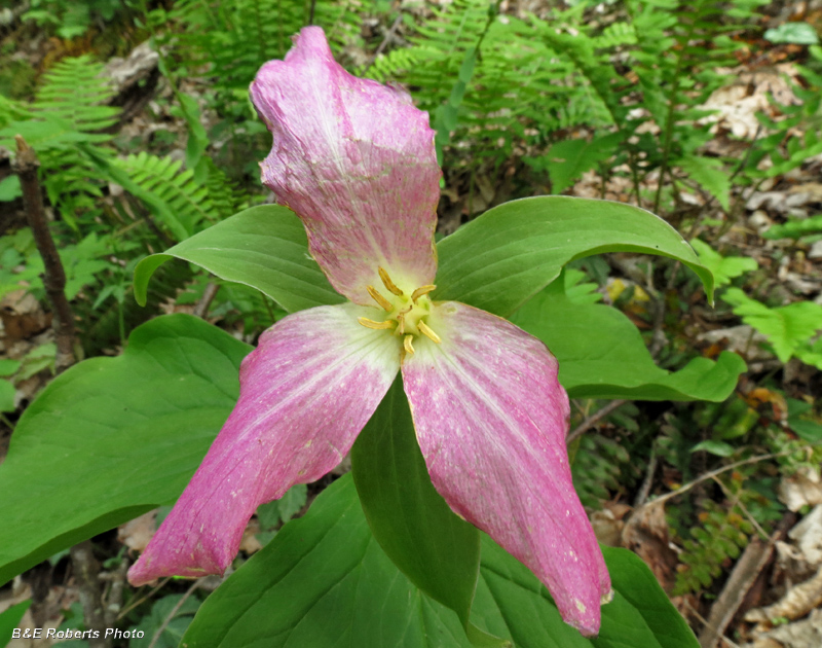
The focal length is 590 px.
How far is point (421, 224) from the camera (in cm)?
9.8
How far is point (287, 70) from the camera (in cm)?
9.8
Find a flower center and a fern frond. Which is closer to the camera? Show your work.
Flower center: pixel (403, 312), depth ≈ 10.2 cm
Fern frond: pixel (170, 191), depth ≈ 21.4 cm
Compare the depths: 10.2 < 21.4
Closer: flower center
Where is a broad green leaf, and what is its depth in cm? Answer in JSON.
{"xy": [546, 247], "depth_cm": 9.8}
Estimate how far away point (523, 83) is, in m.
0.234
